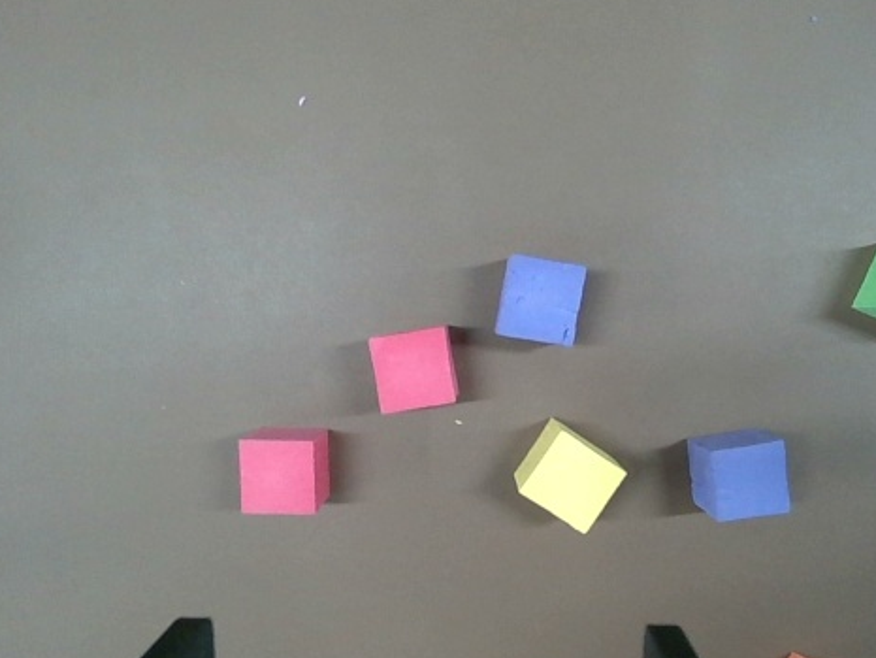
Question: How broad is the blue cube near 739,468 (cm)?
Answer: 7.3 cm

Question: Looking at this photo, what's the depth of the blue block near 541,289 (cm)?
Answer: 55.6 cm

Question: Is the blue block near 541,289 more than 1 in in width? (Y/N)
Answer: Y

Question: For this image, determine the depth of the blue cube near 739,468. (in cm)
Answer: 57.3 cm

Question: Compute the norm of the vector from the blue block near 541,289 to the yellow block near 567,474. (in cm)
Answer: 14.5 cm

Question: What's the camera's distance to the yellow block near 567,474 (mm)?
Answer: 571 mm

